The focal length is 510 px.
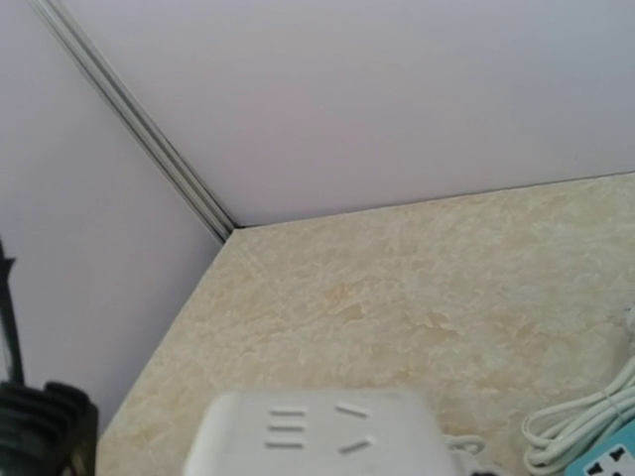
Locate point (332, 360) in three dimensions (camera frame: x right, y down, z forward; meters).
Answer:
(0.023, 0.136, 0.558)

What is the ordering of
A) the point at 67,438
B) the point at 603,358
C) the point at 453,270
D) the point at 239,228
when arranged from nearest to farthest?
the point at 67,438 → the point at 603,358 → the point at 453,270 → the point at 239,228

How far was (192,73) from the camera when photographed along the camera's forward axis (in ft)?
2.290

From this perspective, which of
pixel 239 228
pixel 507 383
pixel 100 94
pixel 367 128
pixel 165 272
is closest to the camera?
pixel 507 383

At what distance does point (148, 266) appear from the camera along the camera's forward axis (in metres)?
0.807

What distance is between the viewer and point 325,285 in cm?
66.3

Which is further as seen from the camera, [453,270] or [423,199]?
[423,199]

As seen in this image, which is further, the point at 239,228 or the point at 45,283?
the point at 239,228

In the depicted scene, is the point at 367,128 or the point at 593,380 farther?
the point at 367,128

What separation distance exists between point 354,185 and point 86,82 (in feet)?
1.482

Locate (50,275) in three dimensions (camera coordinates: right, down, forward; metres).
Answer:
(-0.374, 0.052, 0.671)

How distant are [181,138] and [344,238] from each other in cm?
32.6

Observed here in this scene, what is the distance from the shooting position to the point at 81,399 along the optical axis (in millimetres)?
114

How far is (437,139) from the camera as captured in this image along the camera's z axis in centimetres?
61.2

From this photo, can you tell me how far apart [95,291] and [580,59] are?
0.705 metres

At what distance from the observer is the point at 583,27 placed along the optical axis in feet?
1.438

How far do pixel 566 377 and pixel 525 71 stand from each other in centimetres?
31.3

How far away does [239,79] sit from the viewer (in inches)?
26.44

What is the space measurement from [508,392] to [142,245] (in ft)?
1.981

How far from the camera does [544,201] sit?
0.563 metres

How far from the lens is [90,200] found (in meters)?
0.735

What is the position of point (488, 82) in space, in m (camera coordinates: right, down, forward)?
(0.194, -0.172, 0.528)

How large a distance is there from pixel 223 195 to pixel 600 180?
0.600m
